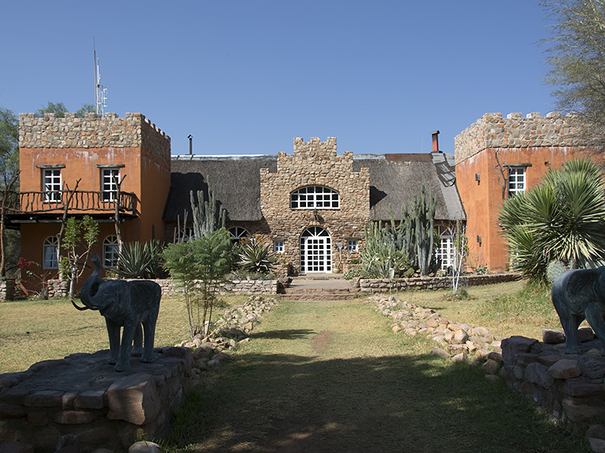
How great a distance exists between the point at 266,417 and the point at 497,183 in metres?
18.0

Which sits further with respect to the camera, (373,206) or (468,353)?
(373,206)

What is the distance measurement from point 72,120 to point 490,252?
1812 cm

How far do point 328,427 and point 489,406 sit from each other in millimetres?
1796

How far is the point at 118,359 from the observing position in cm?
494

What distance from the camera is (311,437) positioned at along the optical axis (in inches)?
186

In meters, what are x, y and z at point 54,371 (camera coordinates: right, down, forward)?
(-2.48, 1.45, 5.03)

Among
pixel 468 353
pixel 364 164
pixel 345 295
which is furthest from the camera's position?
pixel 364 164

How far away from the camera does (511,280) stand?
19.3 meters

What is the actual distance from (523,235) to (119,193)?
1448 cm

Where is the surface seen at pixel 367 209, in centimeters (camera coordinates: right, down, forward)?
(312, -80, 2368)

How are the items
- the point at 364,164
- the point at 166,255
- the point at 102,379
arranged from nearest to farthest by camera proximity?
the point at 102,379
the point at 166,255
the point at 364,164

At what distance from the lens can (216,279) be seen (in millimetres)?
9568

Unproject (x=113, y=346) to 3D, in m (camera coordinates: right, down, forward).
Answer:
(-1.91, 1.21, 5.05)

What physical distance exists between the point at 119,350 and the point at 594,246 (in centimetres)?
1020

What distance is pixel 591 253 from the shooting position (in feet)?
35.8

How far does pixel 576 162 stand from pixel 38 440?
12722 millimetres

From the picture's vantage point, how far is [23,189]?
807 inches

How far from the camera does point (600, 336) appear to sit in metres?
4.73

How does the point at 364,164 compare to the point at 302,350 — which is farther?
the point at 364,164

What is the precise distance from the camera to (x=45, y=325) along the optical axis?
11363mm

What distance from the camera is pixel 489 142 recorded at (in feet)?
67.2

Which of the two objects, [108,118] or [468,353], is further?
[108,118]
